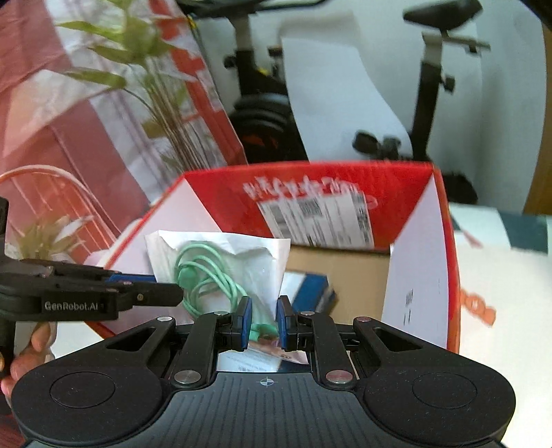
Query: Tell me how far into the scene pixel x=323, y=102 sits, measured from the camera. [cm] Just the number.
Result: 69.1
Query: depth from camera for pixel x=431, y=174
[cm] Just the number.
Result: 18.9
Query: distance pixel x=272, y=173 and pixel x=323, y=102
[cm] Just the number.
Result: 57.5
